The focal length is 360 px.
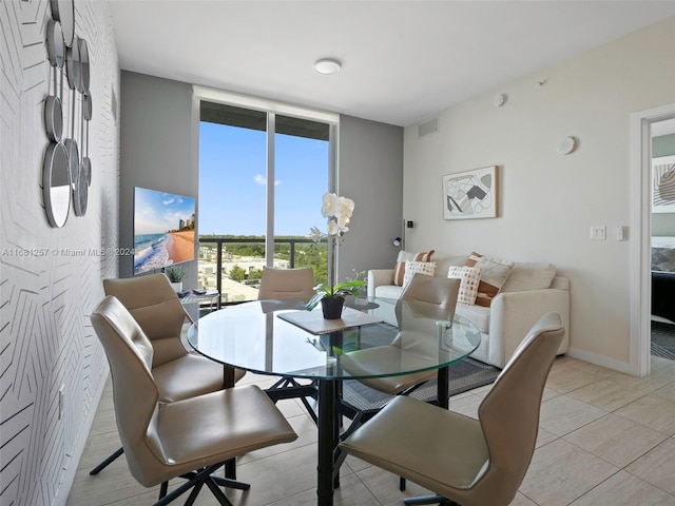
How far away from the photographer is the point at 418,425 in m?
1.29

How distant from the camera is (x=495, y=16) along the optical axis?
8.75 ft

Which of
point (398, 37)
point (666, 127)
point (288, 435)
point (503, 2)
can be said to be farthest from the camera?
point (666, 127)

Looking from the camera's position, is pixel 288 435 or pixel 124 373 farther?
pixel 288 435

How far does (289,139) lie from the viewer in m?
4.68

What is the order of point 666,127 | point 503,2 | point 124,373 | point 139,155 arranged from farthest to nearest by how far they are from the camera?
point 666,127 > point 139,155 > point 503,2 > point 124,373

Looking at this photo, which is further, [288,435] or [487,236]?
[487,236]

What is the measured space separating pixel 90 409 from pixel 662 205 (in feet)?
24.0

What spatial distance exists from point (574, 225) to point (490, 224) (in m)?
0.89

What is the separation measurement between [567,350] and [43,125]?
4050 millimetres

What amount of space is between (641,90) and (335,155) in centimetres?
324

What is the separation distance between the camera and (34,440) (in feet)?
3.59

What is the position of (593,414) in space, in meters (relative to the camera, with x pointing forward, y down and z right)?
(2.25, 1.02, 1.62)

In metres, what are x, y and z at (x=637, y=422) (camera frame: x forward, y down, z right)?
(2.17, 1.03, 1.82)

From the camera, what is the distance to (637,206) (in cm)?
283

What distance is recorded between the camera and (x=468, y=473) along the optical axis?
3.48 feet

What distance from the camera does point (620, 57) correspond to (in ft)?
9.66

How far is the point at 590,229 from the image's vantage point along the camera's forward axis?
124 inches

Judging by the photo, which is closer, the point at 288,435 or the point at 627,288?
the point at 288,435

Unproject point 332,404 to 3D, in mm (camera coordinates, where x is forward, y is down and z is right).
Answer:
(1312, 556, -17)

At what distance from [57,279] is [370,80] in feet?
11.2

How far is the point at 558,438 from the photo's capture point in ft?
6.56

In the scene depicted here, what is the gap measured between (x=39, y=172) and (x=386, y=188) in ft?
14.7
